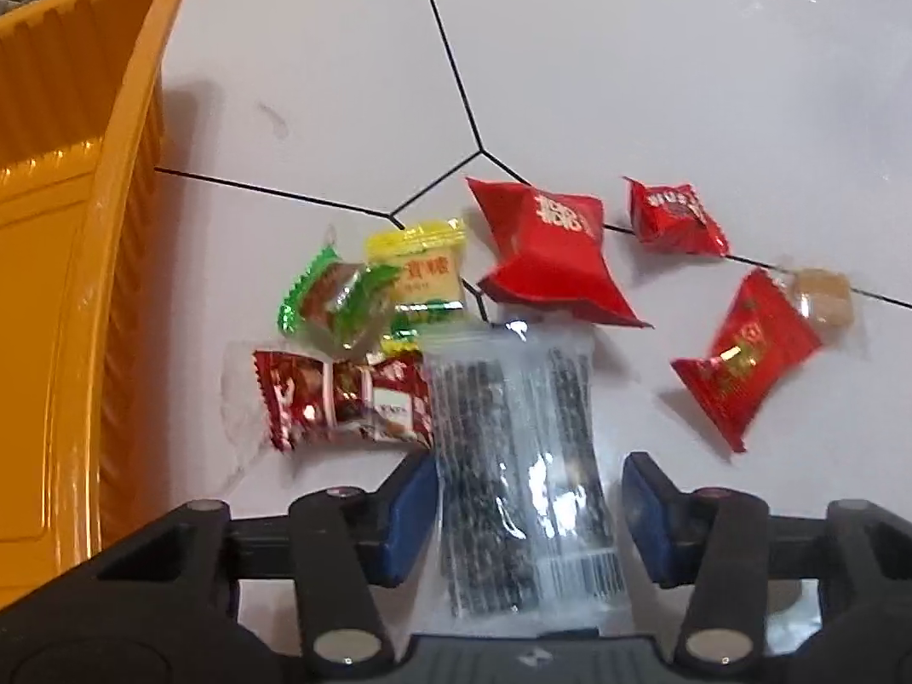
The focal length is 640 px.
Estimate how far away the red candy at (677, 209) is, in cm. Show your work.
Physical size ≈ 2.2 cm
Opposite edges: (674, 251), (680, 185)
Apparent size = √((680 - 674)² + (251 - 185)²) = 66 px
Depth = focal length · physical size / apparent size = 640 · 2.2 / 66 = 21.3 cm
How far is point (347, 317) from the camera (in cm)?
17.3
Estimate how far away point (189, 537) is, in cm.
8.1
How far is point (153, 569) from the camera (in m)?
0.08
